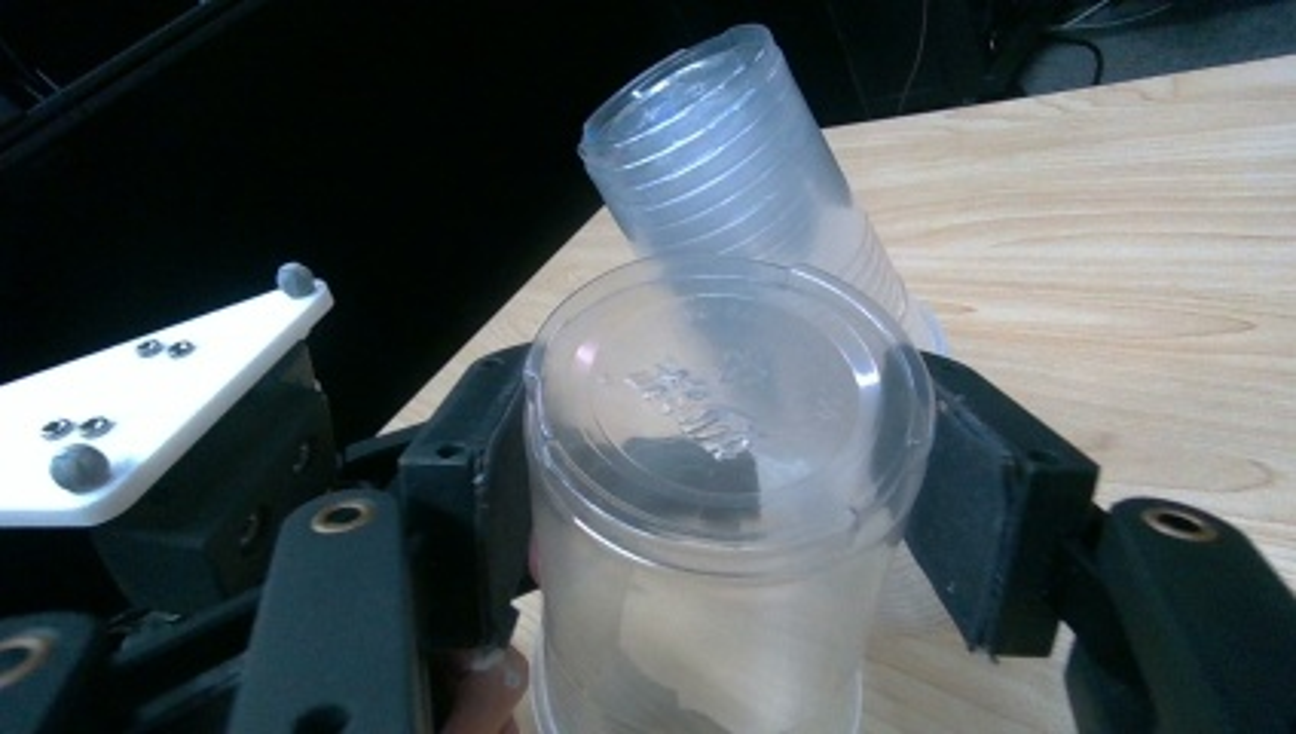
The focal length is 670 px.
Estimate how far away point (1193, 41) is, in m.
1.34
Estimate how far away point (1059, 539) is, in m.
0.07
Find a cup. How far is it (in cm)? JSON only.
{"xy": [732, 417], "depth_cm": 9.3}
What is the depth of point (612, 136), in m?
0.14
